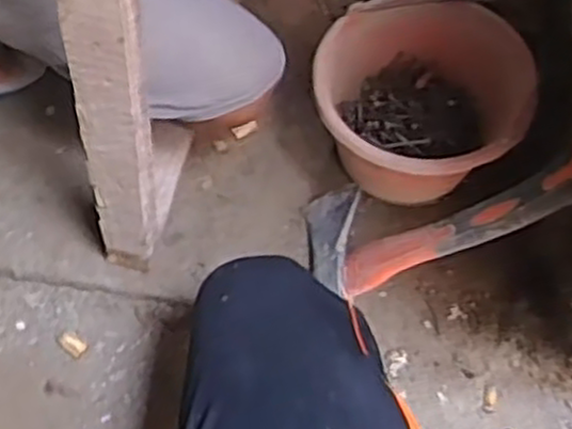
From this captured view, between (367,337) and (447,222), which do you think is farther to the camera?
(447,222)

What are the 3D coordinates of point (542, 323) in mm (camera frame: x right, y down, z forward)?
(279, 119, 898)

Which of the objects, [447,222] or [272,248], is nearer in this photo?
[447,222]

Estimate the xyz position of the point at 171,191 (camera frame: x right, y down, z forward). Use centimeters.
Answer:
(-13.7, -2.7, 96.3)

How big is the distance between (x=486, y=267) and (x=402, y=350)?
13.7 centimetres

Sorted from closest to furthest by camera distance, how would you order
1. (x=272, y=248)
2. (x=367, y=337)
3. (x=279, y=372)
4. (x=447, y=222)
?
(x=279, y=372)
(x=367, y=337)
(x=447, y=222)
(x=272, y=248)

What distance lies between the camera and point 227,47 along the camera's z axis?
80.4 centimetres

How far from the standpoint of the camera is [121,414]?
88.6cm

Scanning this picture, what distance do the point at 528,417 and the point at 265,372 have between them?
1.334 ft

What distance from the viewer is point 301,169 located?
102.3cm

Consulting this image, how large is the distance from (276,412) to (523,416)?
40.8cm

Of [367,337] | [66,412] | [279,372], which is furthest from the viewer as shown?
[66,412]

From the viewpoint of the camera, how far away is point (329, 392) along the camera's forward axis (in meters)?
0.622

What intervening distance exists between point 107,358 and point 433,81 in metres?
0.503

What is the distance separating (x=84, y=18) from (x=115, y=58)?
44mm

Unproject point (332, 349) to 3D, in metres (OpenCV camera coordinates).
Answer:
(0.037, 0.108, 0.653)

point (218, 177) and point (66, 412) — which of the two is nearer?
point (66, 412)

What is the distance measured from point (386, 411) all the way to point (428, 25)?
19.88 inches

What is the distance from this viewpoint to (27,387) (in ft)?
2.919

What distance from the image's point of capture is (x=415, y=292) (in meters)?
0.954

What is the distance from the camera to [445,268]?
977 millimetres

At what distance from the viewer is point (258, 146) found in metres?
1.034

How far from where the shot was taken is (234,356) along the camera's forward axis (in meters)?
0.658
